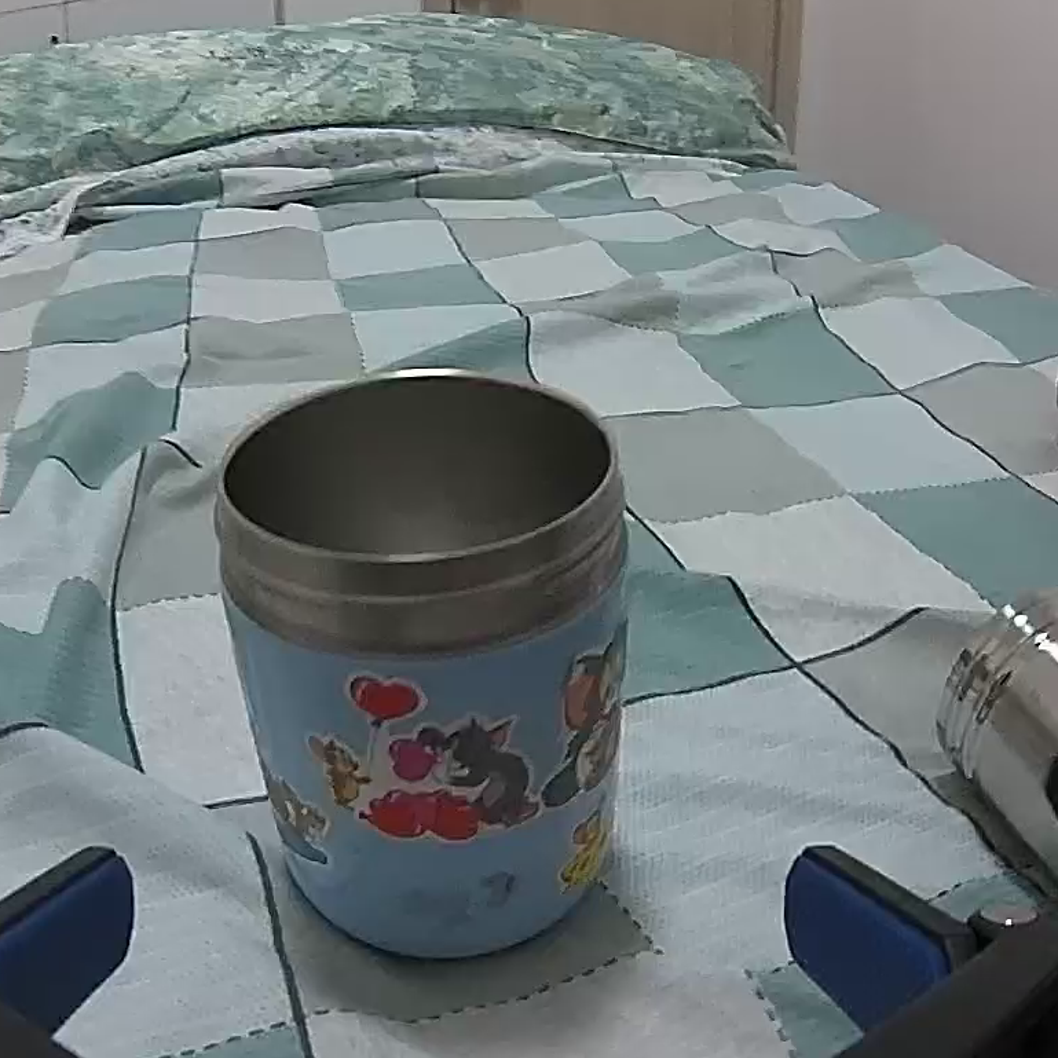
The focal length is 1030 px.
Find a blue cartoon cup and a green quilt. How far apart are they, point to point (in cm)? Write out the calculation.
Blue cartoon cup: pixel (427, 670), depth: about 17.2 cm
Green quilt: pixel (124, 127), depth: about 85.5 cm
Offset in the image plane: about 55.4 cm
Depth offset = 85.5 - 17.2 = 68.3 cm
Total distance = sqrt(offset in the image plane^2 + depth offset^2) = sqrt(55.4^2 + 68.3^2) = 87.9 cm
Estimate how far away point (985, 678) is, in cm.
24.6
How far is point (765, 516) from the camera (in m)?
0.396
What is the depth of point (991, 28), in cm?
158.6
